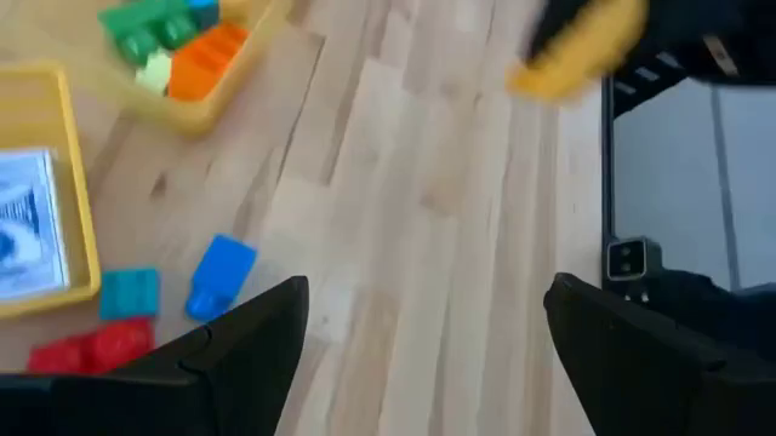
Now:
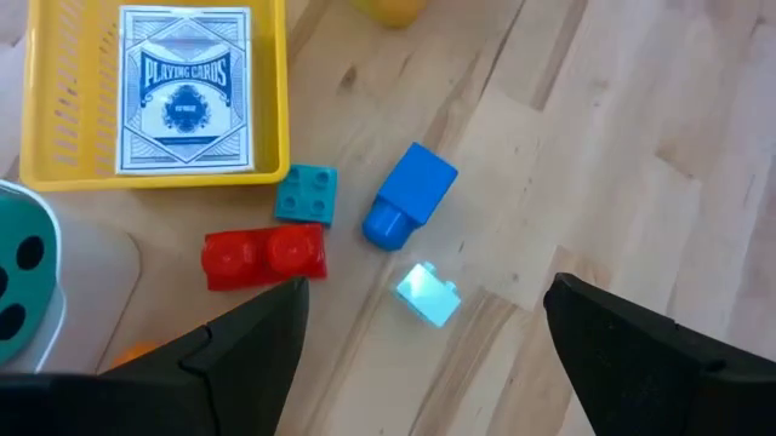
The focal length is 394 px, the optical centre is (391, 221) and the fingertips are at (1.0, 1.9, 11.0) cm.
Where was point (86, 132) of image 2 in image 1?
out of view
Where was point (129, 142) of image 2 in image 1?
out of view
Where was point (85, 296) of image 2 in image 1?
out of view
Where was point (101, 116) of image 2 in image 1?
out of view
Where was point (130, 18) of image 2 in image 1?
out of view
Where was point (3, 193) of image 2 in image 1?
out of view
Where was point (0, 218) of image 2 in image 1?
out of view
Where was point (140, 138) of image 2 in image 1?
out of view
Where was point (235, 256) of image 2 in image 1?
[61, 361]
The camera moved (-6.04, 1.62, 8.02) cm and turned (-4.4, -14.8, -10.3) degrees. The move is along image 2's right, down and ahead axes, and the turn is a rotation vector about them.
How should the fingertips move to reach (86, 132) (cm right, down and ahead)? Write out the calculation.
Same point in image 1: out of view, so can't triangulate
Estimated depth ≈ 19.8 cm
Right of the camera ≈ -15.5 cm
Down from the camera ≈ -4.5 cm
From the fingertips = (right, down, depth) - fingertips = (-15.5, -4.5, 19.8) - (1.0, 1.9, 11.0) = (-16.5, -6.4, 8.8) cm
Would closing now pinch that exact spot? no
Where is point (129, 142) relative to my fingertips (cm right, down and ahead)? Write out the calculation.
Same point in image 1: out of view, so can't triangulate
Estimated depth ≈ 19.1 cm
Right of the camera ≈ -12.9 cm
Down from the camera ≈ -3.9 cm
From the fingertips = (right, down, depth) - fingertips = (-12.9, -3.9, 19.1) - (1.0, 1.9, 11.0) = (-13.9, -5.8, 8.1) cm
Would closing now pinch that exact spot? no
